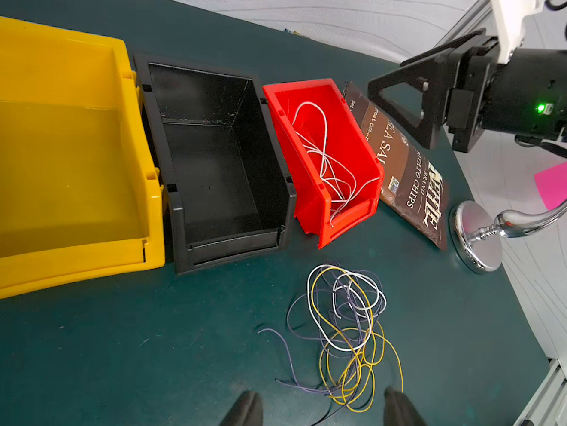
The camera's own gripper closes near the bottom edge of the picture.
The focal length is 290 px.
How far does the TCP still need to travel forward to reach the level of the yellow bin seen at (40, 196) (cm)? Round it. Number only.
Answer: 17
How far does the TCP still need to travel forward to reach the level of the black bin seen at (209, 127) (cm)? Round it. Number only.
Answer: 31
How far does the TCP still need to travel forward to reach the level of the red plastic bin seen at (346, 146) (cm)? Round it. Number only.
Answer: 34
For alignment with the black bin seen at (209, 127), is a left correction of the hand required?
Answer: Yep.
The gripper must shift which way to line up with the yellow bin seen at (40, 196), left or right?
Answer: left
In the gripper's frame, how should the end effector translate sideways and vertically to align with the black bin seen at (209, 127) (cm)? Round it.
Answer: 14 to the left / 5 up
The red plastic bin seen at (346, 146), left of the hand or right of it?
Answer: right
